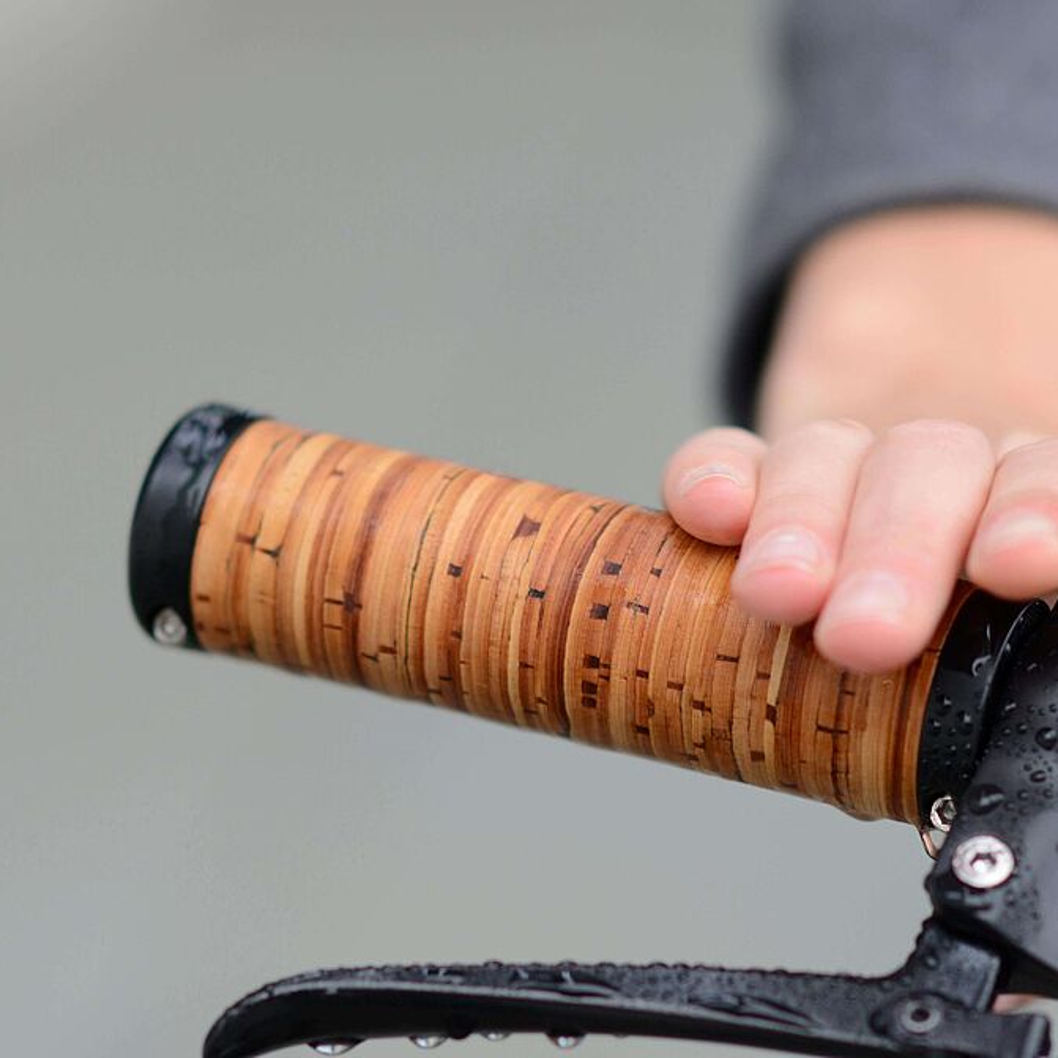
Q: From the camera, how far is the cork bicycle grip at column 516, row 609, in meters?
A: 0.415
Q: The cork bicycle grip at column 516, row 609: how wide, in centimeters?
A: 3.5
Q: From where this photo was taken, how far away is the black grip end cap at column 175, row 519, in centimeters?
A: 42.1
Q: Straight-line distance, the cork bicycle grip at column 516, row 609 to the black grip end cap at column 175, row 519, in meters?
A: 0.052
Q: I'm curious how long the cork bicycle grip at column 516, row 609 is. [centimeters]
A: 12.5
